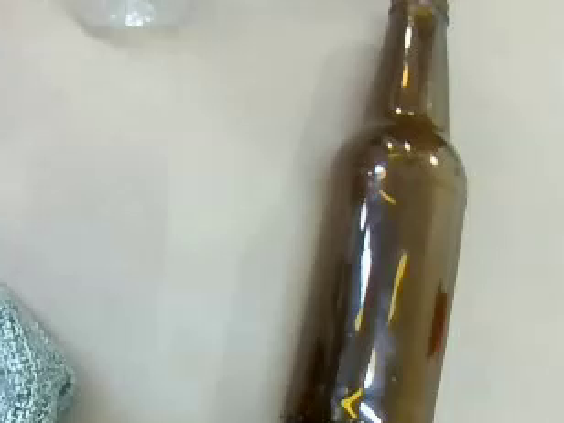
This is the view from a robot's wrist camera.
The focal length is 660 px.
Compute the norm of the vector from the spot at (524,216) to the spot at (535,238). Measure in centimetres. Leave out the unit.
1.2

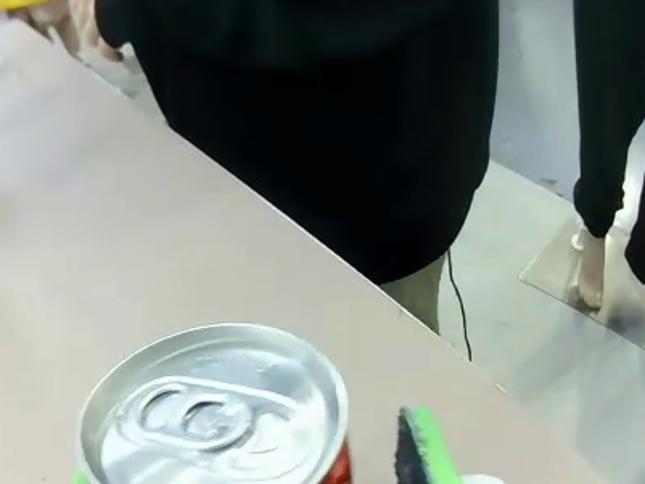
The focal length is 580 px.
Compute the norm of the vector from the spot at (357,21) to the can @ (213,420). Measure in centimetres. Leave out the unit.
30.3

